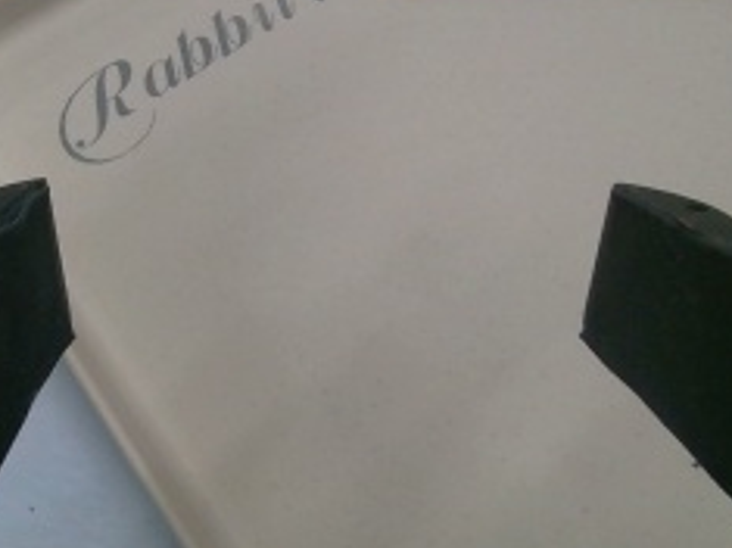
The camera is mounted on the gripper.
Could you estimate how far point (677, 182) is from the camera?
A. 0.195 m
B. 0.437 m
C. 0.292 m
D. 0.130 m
A. 0.195 m

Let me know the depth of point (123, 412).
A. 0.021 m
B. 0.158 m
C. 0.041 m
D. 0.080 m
B. 0.158 m

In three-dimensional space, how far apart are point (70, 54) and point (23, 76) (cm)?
1.6 cm

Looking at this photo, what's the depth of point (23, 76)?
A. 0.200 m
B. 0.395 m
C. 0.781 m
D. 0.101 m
A. 0.200 m

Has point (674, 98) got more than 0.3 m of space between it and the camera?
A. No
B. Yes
A. No

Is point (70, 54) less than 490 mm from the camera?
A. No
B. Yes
B. Yes

